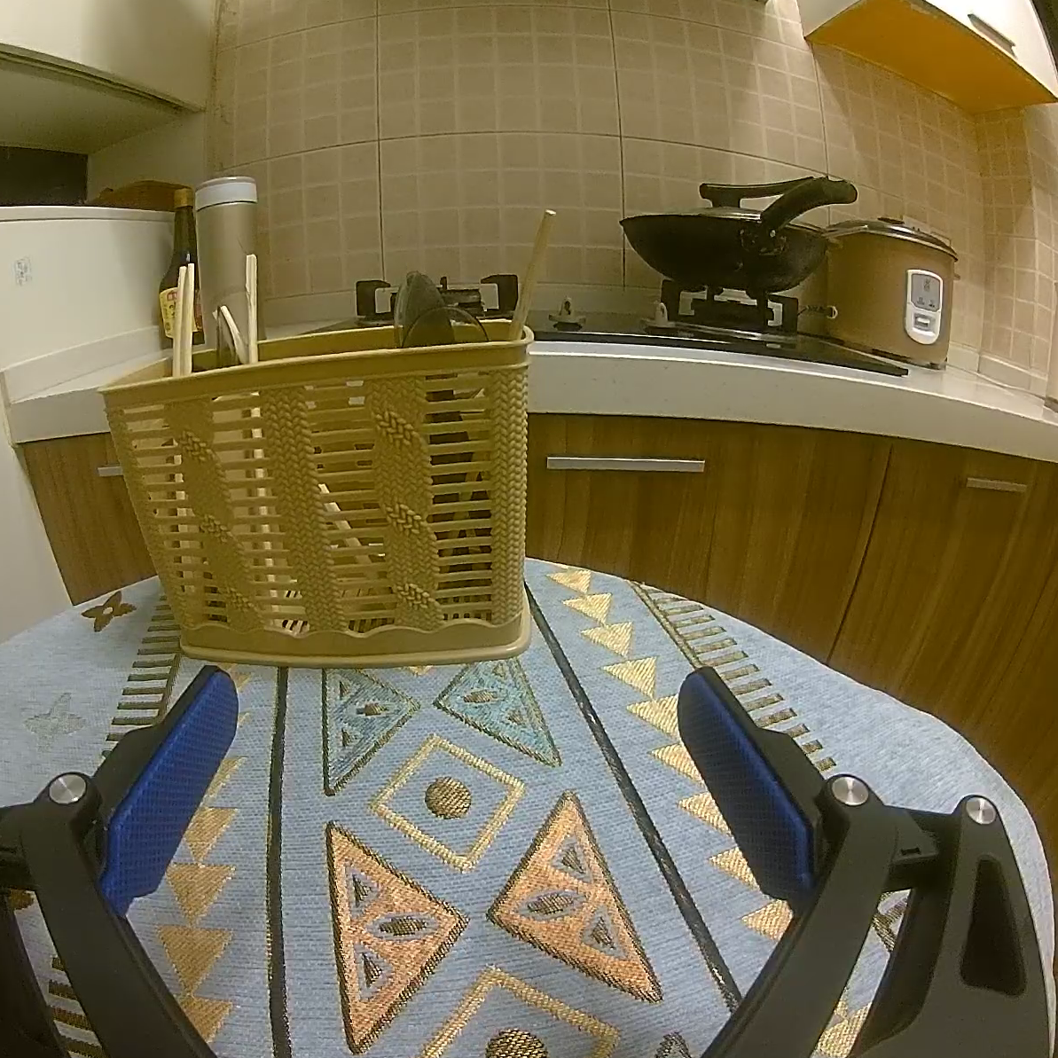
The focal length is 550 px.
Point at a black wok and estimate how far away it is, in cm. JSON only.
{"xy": [756, 252], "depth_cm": 53.7}
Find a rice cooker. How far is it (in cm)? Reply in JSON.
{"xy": [889, 272], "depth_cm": 61.0}
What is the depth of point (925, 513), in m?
0.452
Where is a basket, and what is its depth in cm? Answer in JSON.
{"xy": [328, 500], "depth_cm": 21.5}
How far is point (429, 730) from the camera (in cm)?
21.7
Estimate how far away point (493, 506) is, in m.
0.221
